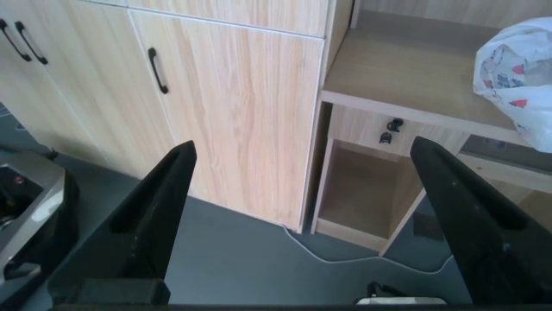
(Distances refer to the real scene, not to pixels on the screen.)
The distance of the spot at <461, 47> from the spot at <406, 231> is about 27.9 in.
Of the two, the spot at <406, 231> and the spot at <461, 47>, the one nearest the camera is the spot at <461, 47>.
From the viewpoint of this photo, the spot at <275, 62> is 23.8 in away.
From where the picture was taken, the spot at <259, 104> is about 27.5 in away.
